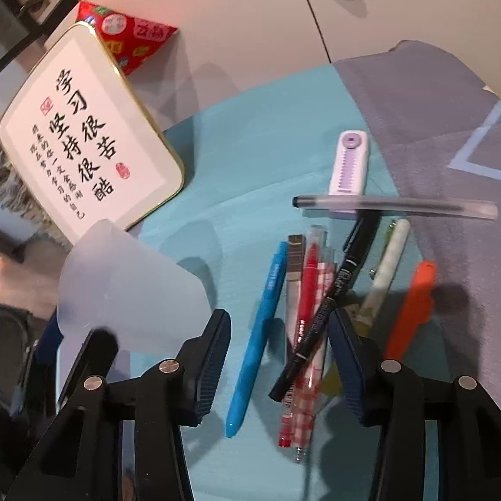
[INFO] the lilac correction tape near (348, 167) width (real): 25 mm.
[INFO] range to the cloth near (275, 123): 262 mm.
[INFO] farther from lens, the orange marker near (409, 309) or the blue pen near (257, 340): The blue pen.
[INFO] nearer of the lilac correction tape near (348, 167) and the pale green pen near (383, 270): The pale green pen.
